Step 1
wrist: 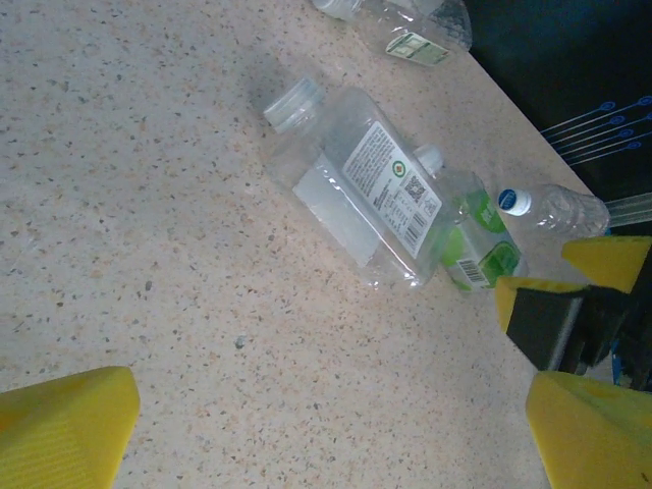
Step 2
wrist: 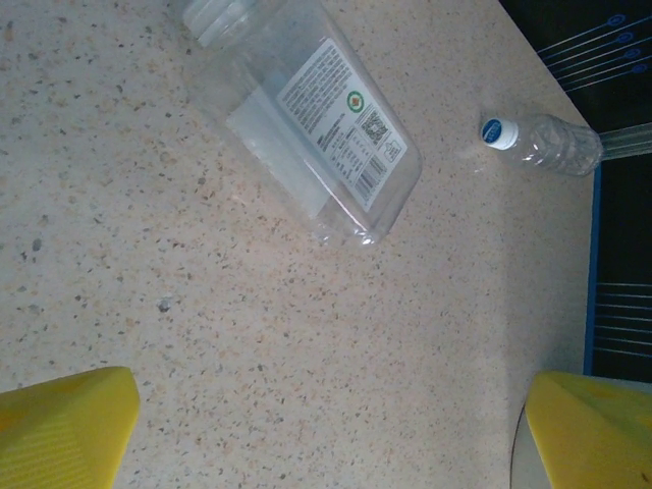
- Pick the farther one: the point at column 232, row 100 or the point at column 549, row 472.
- The point at column 232, row 100
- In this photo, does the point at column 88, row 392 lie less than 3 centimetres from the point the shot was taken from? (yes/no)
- No
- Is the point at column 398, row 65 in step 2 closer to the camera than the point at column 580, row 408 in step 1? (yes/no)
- No
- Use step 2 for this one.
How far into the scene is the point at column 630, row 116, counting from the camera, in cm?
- ~65.3 centimetres
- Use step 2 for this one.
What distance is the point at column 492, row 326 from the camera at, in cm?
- ~43.1 centimetres
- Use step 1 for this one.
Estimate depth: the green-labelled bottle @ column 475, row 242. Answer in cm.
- ~33.8 centimetres
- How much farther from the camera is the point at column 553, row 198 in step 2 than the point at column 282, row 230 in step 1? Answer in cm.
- 27.8 centimetres
